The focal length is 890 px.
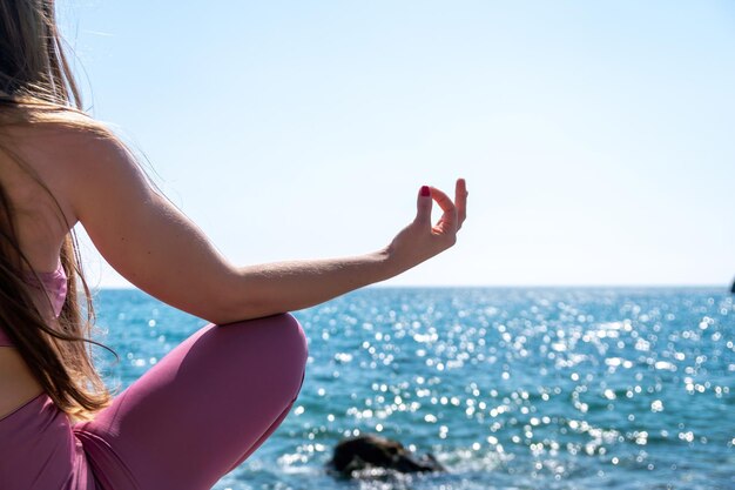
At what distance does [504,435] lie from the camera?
13828 mm

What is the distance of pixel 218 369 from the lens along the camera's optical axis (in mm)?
1736

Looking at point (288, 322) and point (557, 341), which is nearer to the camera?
point (288, 322)

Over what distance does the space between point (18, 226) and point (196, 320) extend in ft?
174

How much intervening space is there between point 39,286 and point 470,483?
9.14 metres

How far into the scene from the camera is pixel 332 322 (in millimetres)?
51688

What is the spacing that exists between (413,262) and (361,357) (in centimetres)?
2577

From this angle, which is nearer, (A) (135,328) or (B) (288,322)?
(B) (288,322)

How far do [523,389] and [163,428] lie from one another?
18.8 meters

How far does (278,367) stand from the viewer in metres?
1.79

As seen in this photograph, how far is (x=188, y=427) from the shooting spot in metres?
1.70

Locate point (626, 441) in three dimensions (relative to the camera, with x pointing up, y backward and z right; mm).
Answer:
(-2955, -13359, 3902)

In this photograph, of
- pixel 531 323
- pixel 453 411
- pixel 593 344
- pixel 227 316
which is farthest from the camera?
pixel 531 323

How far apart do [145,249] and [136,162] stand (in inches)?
6.8

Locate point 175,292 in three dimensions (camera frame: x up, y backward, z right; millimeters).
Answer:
(-94, -1779, -385)

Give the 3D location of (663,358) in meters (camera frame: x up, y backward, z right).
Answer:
(-3.70, -28.83, 9.64)

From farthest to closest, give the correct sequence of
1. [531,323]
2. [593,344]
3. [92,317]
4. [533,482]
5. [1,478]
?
[531,323], [593,344], [533,482], [92,317], [1,478]

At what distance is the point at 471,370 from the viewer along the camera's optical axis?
79.5ft

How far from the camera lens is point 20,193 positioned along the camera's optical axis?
160 cm

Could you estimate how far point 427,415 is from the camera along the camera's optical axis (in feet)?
51.8

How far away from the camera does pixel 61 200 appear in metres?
1.65

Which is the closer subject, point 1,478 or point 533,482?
point 1,478

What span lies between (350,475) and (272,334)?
29.4 ft
